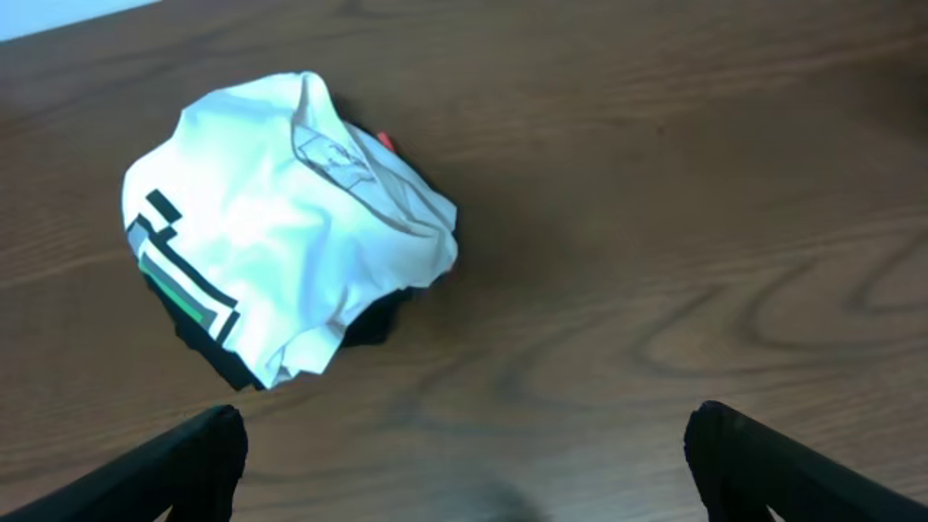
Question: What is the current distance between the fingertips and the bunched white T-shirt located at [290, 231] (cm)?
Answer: 26 centimetres

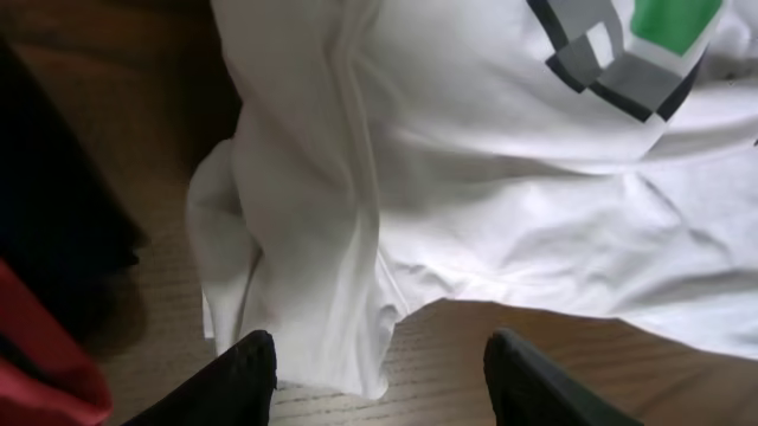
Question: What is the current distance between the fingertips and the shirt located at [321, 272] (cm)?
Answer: 6 centimetres

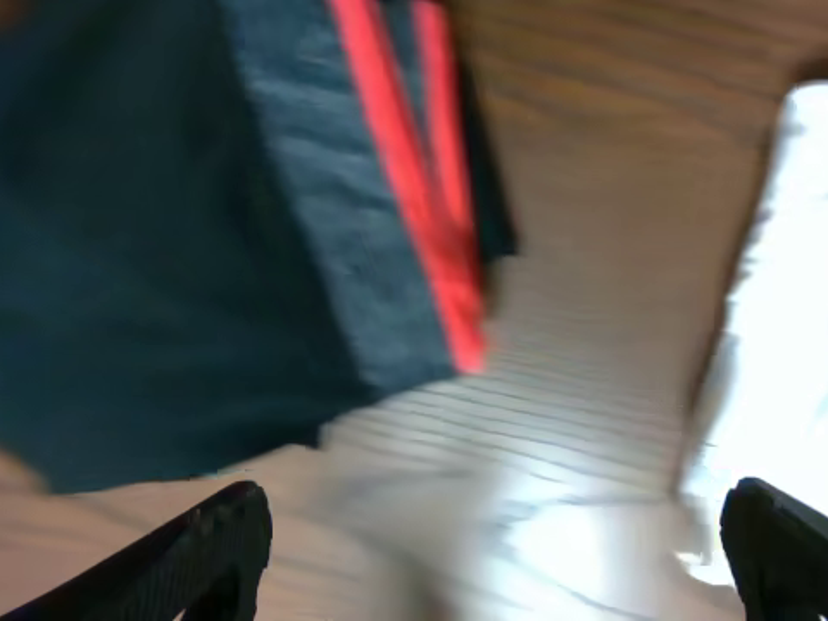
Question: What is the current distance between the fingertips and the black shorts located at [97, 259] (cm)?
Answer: 17 centimetres

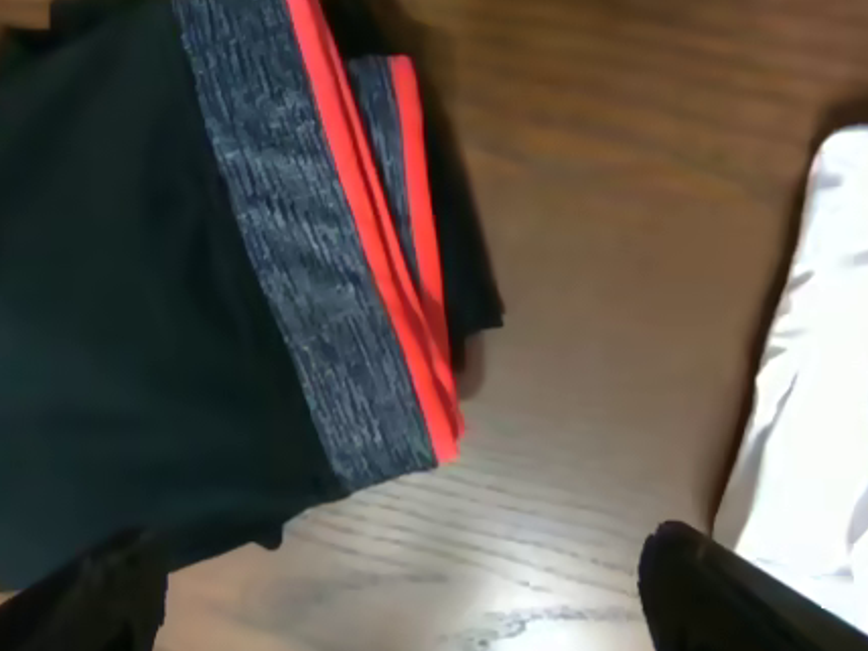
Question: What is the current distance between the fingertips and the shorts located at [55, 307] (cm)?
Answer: 16 centimetres

